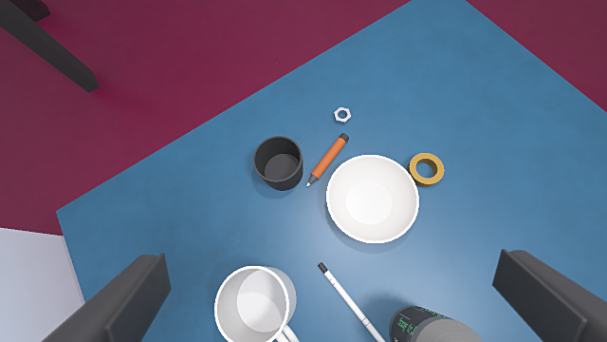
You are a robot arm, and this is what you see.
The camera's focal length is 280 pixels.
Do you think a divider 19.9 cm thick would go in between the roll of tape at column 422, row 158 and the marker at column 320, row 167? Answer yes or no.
No.
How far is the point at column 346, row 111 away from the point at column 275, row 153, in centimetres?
About 14.0 cm.
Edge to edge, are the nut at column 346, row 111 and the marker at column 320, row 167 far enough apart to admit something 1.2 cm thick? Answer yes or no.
Yes.
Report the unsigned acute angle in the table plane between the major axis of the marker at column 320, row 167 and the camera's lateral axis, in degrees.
About 53 degrees.
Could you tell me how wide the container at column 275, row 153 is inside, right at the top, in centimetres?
About 6.7 cm.
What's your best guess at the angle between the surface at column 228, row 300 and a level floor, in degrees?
About 90 degrees.
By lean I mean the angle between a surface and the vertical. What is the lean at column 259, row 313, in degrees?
About 90 degrees.
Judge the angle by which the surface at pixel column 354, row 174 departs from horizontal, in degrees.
About 44 degrees.
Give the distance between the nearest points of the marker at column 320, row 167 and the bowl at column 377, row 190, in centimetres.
About 2.8 cm.
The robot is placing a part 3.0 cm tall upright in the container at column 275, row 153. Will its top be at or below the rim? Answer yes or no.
Yes.
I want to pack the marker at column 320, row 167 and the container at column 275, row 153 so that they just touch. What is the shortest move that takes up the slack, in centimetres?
About 1.2 cm.
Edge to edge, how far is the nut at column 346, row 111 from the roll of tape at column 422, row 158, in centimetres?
About 12.0 cm.
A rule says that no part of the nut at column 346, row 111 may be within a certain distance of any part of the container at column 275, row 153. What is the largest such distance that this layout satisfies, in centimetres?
About 9.0 cm.
